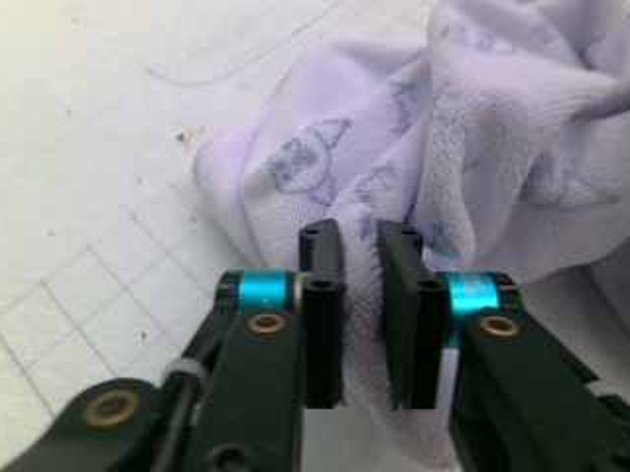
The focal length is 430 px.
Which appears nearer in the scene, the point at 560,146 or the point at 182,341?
the point at 560,146

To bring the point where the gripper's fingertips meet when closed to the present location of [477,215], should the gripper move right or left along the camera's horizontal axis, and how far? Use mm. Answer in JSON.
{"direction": "right", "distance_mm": 32}

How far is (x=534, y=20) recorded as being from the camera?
5.25 inches

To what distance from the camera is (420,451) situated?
9.1 cm

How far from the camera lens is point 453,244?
0.102m

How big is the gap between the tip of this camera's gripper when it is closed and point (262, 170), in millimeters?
43

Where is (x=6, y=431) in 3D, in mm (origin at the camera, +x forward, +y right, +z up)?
(129, -94, -60)

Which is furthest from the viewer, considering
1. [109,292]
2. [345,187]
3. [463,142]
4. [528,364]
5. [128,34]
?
[128,34]

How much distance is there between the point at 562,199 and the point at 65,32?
0.249 m

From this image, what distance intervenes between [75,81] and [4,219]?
7.9cm

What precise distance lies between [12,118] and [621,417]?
23.9 cm

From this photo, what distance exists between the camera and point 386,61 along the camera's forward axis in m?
0.173

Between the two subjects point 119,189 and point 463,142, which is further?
point 119,189

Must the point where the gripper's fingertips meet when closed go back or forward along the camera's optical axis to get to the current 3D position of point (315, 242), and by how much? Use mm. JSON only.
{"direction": "back", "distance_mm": 19}

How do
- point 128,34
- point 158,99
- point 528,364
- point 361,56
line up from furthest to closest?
point 128,34 → point 158,99 → point 361,56 → point 528,364

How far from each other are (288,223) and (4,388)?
4.15 inches

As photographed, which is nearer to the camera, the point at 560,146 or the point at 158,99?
the point at 560,146

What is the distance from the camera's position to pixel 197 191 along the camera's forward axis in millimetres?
174

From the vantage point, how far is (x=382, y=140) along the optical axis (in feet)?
0.460

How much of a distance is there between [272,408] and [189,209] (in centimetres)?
12.9

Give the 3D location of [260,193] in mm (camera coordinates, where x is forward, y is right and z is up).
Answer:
(135, -17, 13)

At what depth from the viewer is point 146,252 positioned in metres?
0.160

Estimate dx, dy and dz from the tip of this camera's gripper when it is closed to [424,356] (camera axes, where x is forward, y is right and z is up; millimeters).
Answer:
(-35, 10, -15)

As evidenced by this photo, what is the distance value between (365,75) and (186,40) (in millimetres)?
109

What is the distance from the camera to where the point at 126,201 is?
0.563 ft

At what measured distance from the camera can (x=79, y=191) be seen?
174 mm

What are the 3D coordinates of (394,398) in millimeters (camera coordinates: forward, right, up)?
(85, 16, -32)
